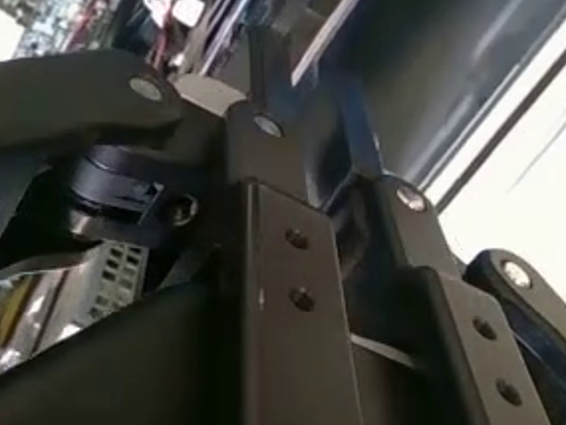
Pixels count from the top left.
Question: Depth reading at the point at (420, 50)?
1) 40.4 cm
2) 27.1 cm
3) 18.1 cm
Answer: 2) 27.1 cm

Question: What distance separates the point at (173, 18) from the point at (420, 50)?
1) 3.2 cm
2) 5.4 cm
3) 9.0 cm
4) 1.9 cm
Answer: 3) 9.0 cm

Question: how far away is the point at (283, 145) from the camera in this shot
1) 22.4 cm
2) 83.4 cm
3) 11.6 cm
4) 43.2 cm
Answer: 3) 11.6 cm

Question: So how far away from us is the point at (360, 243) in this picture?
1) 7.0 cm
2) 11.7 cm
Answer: 2) 11.7 cm

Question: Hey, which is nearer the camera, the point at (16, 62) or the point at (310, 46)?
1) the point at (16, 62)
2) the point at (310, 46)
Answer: 1) the point at (16, 62)

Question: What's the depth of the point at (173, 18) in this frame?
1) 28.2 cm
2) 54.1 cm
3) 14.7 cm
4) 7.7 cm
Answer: 1) 28.2 cm

